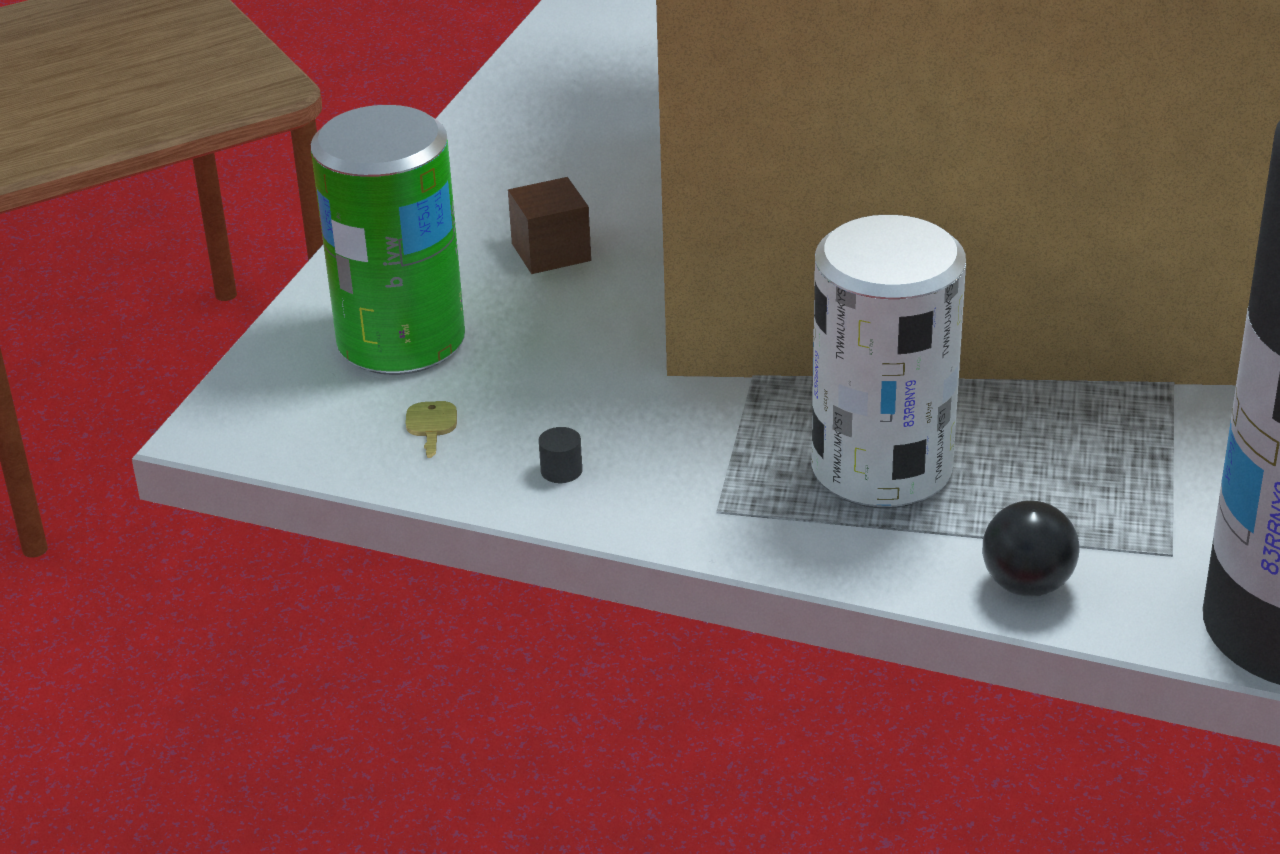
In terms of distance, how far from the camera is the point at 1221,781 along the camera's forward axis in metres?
2.209

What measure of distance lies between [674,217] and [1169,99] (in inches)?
9.25

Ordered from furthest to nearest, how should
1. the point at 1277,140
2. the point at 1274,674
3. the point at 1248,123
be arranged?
the point at 1248,123 → the point at 1274,674 → the point at 1277,140

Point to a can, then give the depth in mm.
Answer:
(389, 238), 1096 mm

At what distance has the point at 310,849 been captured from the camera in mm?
2173

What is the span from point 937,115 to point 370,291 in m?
0.288

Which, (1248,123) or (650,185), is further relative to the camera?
(650,185)

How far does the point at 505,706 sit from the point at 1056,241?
134.4cm

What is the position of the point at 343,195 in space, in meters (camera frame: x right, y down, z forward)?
(-0.141, -0.110, 1.086)

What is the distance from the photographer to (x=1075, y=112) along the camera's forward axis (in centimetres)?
103.7

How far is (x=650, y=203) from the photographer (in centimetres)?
127.7

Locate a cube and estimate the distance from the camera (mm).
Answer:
[549,225], 1208 mm

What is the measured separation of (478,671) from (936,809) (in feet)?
1.642

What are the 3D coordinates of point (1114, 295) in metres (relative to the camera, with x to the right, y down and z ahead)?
(0.228, -0.063, 1.093)

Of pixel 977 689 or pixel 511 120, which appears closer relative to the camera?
pixel 511 120

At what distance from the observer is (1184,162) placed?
104.8 centimetres

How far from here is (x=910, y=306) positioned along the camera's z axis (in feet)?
3.205

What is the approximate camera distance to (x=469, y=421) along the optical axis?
1114mm

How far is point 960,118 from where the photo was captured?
3.422ft
